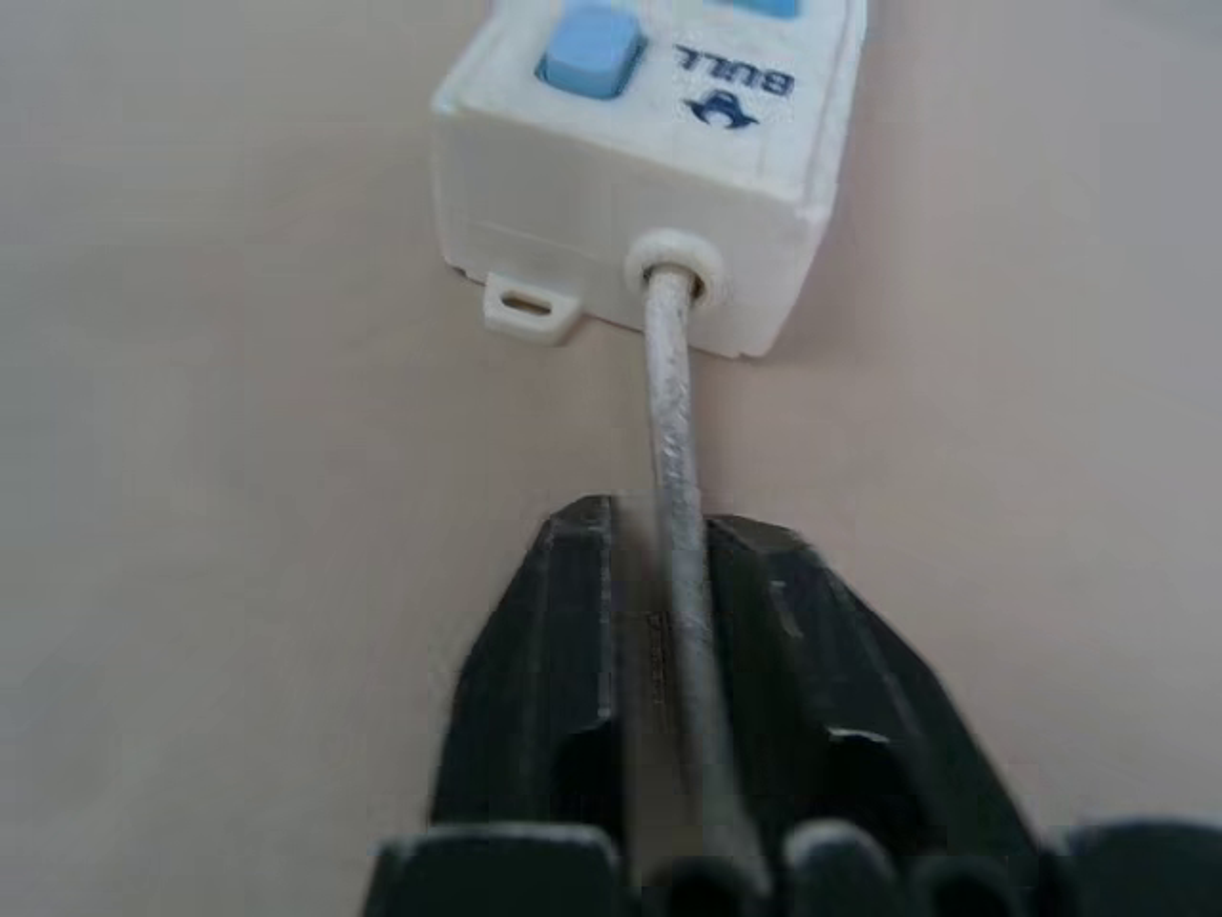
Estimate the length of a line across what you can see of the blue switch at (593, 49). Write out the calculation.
Real size ≈ 1.3 cm
Opposite edges: (554, 32), (634, 67)
Size in pixels = sqrt((634 - 554)^2 + (67 - 32)^2) = 87 px
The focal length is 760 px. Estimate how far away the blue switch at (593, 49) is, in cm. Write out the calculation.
Depth = focal length * real size / size in pixels = 760 * 1.3 / 87 = 11.4 cm
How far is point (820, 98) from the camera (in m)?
0.12
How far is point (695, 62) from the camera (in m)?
0.12
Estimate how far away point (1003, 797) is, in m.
0.06
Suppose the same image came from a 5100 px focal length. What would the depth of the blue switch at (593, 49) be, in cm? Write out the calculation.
Depth = focal length * real size / size in pixels = 5100 * 1.3 / 87 = 76.2 cm
